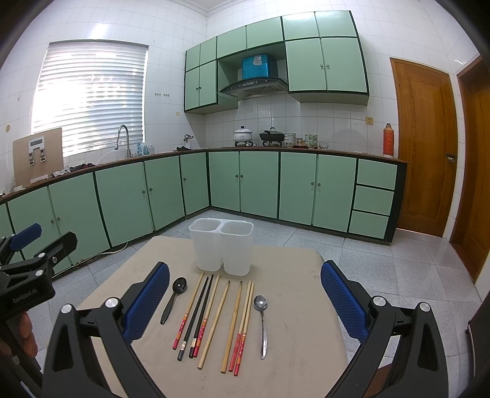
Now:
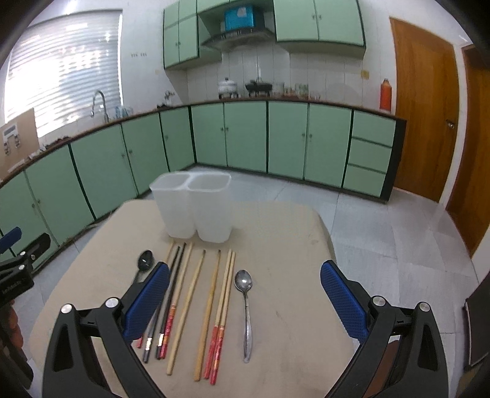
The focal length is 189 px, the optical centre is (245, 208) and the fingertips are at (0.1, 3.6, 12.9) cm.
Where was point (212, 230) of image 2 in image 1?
[236, 266]
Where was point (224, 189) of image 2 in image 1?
[249, 235]
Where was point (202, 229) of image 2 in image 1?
[229, 264]
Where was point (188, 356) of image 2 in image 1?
[216, 355]
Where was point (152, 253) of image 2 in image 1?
[186, 280]
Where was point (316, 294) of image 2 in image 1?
[318, 313]
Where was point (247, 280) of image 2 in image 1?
[263, 302]
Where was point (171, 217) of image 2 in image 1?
[204, 254]
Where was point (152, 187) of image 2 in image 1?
[190, 228]
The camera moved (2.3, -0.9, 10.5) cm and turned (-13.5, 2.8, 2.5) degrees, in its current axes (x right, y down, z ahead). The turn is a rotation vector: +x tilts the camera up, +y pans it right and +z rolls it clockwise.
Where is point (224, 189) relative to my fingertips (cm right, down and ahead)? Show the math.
Match in image 1: (249, 235)
Lens distortion: small
Corrected for the turn = (249, 235) rotated by (13.5, -2.8, -2.5) degrees = (240, 190)
Disparity in x = 240 - 224 = 16 px
Pixels from centre = 240 - 245 = -5 px
Depth = (focal length * move right - pixels from centre * move ahead) / disparity = (189 * 2.3 - (-5) * 10.5) / 16 = (434.7 - (-52.5)) / 16 = 487.2 / 16 = 30.4 cm
Right of the camera = (x - centre x) * depth / focal length = (224 - 245) * 30.4 / 189 = -3.4 cm
Down from the camera = (y - centre y) * depth / focal length = (189 - 208) * 30.4 / 189 = -3.1 cm
Offset = (right, down, depth) - fingertips = (-3.4, -3.1, 30.4) - (0.1, 3.6, 12.9) = (-3.5, -6.7, 17.5) cm
Between the fingers? no
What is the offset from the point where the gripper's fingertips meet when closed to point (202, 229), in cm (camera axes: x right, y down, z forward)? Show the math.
Match in image 1: (229, 264)
Lens distortion: small
Corrected for the turn = (229, 264) rotated by (13.5, -2.8, -2.5) degrees = (222, 219)
Disparity in x = 222 - 202 = 20 px
Pixels from centre = 222 - 245 = -23 px
Depth = (focal length * move right - pixels from centre * move ahead) / disparity = (189 * 2.3 - (-23) * 10.5) / 20 = (434.7 - (-241.5)) / 20 = 676.2 / 20 = 33.8 cm
Right of the camera = (x - centre x) * depth / focal length = (202 - 245) * 33.8 / 189 = -7.7 cm
Down from the camera = (y - centre y) * depth / focal length = (229 - 208) * 33.8 / 189 = 3.8 cm
Offset = (right, down, depth) - fingertips = (-7.7, 3.8, 33.8) - (0.1, 3.6, 12.9) = (-7.8, 0.2, 20.9) cm
Between the fingers? no
